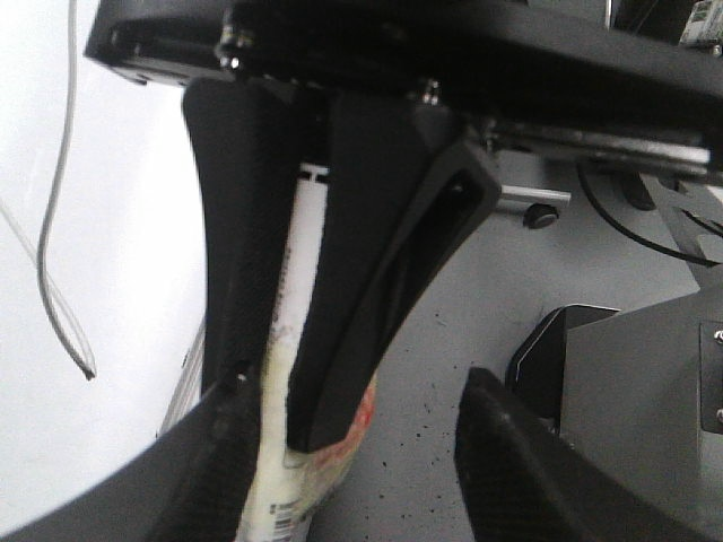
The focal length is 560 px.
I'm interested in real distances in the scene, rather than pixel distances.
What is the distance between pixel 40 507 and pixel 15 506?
1.1cm

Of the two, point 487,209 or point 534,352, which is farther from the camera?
point 534,352

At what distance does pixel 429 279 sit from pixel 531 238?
1179mm

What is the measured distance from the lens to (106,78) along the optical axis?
0.308 m

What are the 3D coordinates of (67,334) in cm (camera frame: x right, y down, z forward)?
(-14.9, 4.4, 28.4)

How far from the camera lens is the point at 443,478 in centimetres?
105.2

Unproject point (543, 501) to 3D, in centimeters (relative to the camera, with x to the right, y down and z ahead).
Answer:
(2.3, 3.3, 7.2)

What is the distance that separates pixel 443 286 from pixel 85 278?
3.227 ft

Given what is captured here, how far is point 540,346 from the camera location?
3.560 ft

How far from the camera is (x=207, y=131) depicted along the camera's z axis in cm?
11.0

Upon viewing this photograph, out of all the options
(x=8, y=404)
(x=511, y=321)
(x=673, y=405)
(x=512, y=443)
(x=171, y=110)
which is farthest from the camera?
(x=511, y=321)

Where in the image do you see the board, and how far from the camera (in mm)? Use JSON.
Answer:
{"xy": [107, 169], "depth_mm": 303}

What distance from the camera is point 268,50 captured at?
0.314 feet

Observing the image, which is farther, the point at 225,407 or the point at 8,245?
the point at 8,245

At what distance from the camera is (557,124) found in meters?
0.100

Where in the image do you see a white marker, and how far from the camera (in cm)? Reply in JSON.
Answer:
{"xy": [284, 497], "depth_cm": 11.2}

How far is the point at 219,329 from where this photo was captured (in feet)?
0.355

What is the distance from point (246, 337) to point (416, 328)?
3.612 feet

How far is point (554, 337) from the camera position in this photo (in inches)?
42.52
